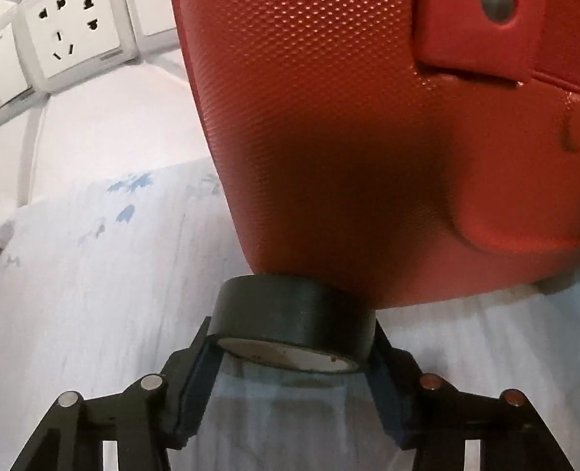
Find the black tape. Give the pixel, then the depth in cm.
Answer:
(292,326), 7.8 cm

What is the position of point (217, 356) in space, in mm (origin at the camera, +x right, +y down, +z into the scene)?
(-25, 42, 96)

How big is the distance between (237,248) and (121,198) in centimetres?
10.9

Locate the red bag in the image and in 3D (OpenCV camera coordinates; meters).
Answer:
(394, 107), at (0.021, -0.027, 0.056)

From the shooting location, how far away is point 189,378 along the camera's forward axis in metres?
0.074

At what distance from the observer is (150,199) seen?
0.190 meters

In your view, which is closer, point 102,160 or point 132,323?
point 132,323

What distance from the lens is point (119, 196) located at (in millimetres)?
197

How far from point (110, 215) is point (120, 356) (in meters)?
0.108

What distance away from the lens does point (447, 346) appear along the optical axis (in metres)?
0.111

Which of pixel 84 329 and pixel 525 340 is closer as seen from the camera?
pixel 525 340

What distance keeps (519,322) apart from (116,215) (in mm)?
250

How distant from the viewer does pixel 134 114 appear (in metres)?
0.194

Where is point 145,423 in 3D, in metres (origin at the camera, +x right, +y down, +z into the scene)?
(-0.034, 0.044, 0.054)

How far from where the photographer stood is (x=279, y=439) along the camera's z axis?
0.309 ft

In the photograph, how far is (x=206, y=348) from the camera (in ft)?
0.289

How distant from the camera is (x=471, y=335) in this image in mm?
111

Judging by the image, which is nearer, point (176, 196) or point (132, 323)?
point (132, 323)

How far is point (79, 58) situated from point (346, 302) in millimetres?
232
